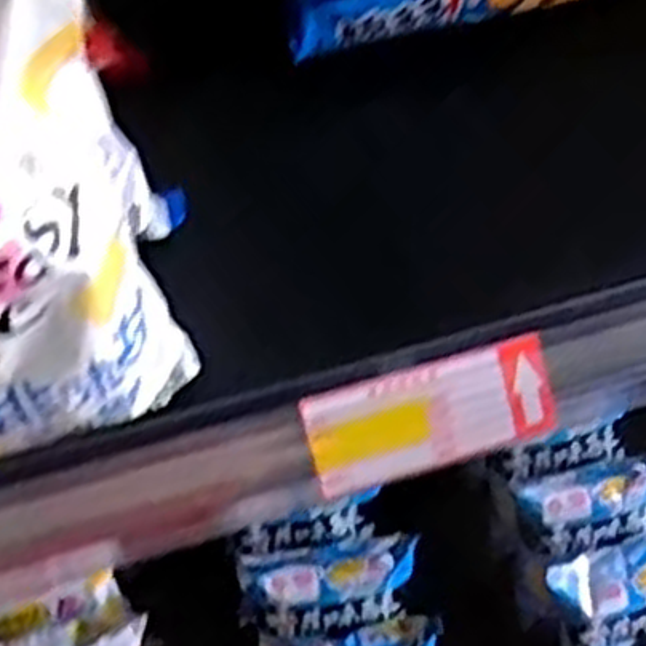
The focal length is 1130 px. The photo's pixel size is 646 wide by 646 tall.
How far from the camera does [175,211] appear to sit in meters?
0.46

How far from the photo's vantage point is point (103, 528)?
0.44m

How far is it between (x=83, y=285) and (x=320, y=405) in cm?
11.8

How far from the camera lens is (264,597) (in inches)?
33.18

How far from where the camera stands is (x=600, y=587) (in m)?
0.83

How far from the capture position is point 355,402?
16.54 inches

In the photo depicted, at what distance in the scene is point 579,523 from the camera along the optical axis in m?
0.86

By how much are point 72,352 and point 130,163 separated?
0.11 meters

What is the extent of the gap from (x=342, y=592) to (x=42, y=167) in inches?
23.18

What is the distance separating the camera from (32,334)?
33.7cm

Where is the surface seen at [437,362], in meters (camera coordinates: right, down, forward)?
(0.043, 0.015, 0.422)

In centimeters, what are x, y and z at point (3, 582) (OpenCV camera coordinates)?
(-11.7, 9.6, 43.8)

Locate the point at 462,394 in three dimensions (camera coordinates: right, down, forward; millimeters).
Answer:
(53, 27, 424)

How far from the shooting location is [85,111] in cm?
32.2

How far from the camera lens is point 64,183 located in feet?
1.03
